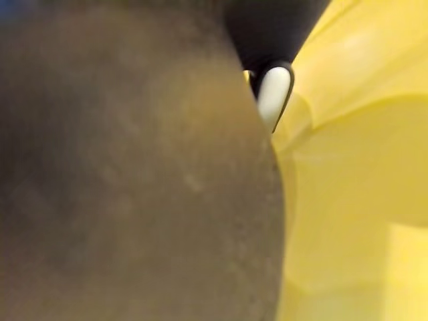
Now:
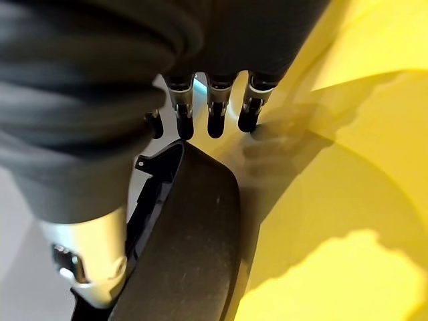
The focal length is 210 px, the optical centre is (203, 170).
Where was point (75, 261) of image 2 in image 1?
moved
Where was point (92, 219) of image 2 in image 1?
out of view
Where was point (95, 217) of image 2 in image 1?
out of view
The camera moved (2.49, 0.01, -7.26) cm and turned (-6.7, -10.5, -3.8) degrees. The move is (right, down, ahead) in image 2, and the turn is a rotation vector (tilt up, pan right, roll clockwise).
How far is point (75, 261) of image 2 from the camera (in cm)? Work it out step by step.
Match in image 1: it moved, so can't triangulate
Estimated depth ≈ 7.3 cm
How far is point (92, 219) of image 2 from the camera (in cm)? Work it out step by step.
Match in image 1: out of view, so can't triangulate
Estimated depth ≈ 6.6 cm
